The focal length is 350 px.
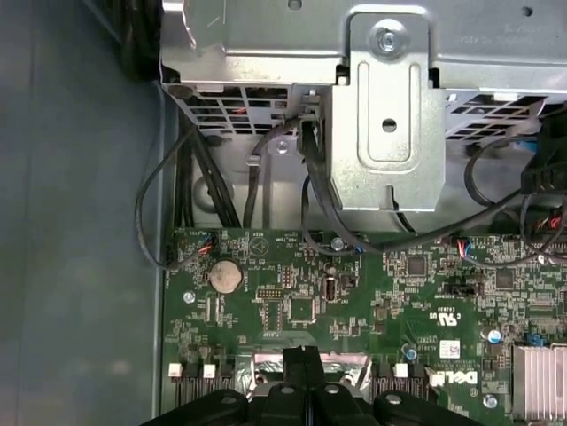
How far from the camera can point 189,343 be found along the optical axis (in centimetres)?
22.4

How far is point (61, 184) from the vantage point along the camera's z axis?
11.6 cm

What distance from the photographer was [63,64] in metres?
0.12

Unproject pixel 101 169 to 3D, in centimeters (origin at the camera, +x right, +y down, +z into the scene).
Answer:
(-7.6, -2.0, 14.7)

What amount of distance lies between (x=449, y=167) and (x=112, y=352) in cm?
23.3

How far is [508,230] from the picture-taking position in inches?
9.39

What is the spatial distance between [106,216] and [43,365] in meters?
0.07

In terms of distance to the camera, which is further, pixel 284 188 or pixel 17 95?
pixel 284 188

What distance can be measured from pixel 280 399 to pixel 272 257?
12.7cm

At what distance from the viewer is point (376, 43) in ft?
0.48

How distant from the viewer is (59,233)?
11.5 cm

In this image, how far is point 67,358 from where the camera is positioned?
12.2cm

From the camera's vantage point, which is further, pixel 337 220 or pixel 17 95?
pixel 337 220

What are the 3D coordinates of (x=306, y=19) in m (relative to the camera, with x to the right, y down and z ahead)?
(0.011, -0.084, 0.148)

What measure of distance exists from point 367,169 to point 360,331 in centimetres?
12.3

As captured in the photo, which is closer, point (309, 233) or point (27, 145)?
point (27, 145)

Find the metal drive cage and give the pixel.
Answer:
[390,106]

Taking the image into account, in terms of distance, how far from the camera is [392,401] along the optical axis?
0.334ft
